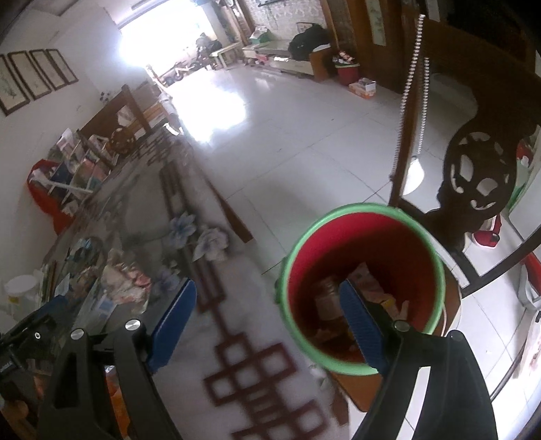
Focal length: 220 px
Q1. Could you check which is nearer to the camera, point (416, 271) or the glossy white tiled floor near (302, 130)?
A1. point (416, 271)

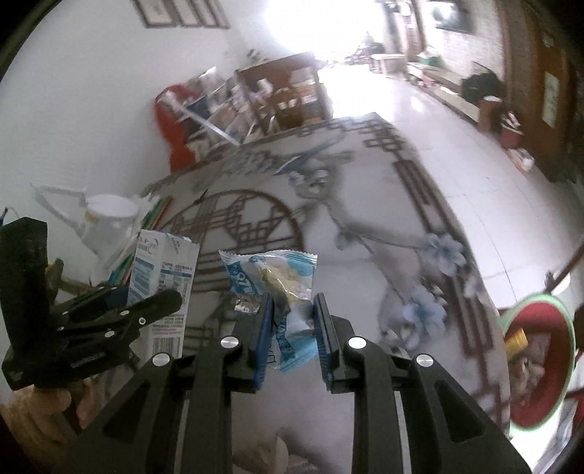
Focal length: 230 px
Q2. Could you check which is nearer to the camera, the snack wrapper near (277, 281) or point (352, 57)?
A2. snack wrapper near (277, 281)

